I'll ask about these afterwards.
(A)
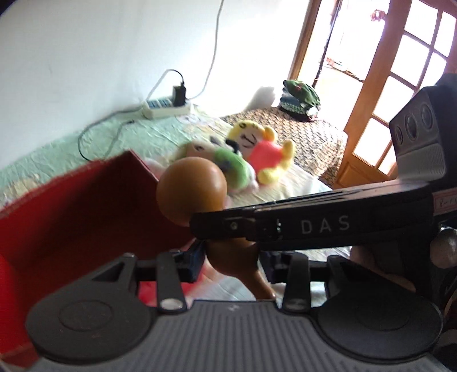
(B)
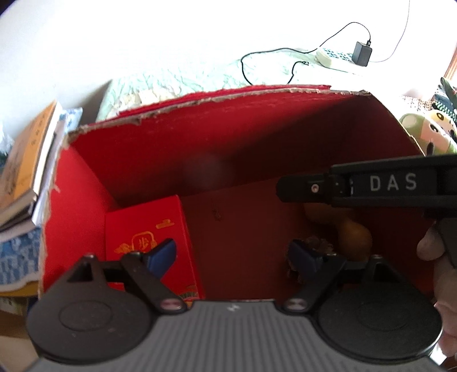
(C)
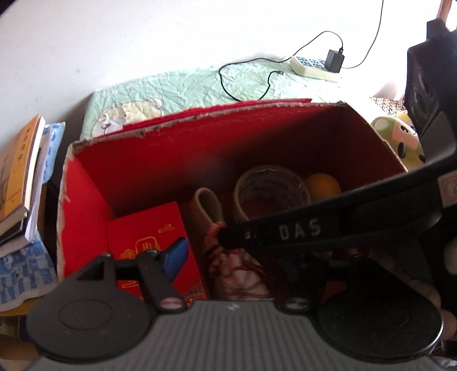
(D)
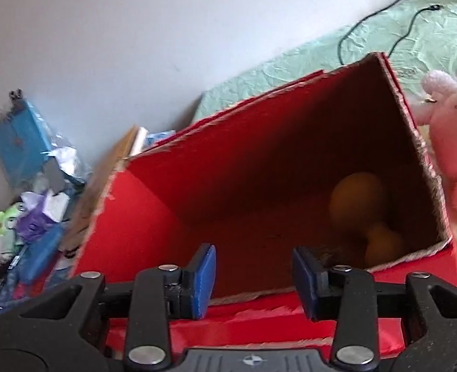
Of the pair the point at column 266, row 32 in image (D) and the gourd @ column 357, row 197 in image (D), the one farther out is the point at column 266, row 32 in image (D).
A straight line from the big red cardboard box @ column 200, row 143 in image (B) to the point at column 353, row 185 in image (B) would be 13.8 cm long.
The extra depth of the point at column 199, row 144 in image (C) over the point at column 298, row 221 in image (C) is 11.2 cm.
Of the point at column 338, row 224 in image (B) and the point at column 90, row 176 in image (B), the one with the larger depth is the point at column 338, row 224 in image (B).
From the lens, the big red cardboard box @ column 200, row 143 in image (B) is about 18.4 cm away.
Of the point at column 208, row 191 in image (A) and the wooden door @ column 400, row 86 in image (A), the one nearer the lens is the point at column 208, row 191 in image (A).
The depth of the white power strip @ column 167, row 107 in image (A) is 63.8 cm.
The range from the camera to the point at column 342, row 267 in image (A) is 8.4 cm.
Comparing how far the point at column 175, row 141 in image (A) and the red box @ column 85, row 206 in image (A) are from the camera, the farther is the point at column 175, row 141 in image (A).
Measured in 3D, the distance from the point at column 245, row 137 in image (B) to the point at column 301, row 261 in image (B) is 12.4 cm.
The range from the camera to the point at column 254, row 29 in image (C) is 47.0 cm.
